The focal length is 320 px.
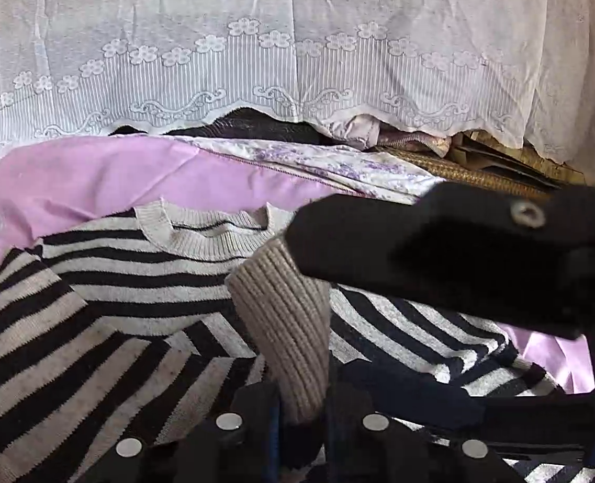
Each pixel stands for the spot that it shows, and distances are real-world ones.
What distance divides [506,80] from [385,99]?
24.8 cm

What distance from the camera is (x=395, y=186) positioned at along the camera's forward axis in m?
0.41

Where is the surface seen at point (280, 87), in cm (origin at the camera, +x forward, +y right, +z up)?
(52.5, -3.0, 27.4)

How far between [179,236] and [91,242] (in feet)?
0.26

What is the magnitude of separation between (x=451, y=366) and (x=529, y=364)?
8.4 cm

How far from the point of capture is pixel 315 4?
17.17 inches

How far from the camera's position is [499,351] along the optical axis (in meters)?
0.20

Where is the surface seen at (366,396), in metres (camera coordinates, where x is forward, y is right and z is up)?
(0.087, 0.021, -0.046)

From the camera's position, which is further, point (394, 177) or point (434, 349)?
point (394, 177)

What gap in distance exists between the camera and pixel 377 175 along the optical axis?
16.59 inches

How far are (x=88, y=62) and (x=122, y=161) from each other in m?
0.27

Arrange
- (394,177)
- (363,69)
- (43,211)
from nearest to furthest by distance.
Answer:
(43,211)
(394,177)
(363,69)

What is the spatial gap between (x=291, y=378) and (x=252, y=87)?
21.16 inches

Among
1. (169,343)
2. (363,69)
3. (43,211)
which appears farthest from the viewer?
(363,69)

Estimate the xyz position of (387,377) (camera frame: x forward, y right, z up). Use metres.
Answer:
(0.114, 0.035, -0.052)

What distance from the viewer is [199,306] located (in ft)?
0.70

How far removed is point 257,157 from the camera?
0.44 metres

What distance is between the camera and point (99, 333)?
0.16 metres

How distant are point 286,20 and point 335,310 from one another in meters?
0.49

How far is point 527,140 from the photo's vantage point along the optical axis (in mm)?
518

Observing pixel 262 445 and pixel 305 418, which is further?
pixel 305 418

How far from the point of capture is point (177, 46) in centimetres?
45.0
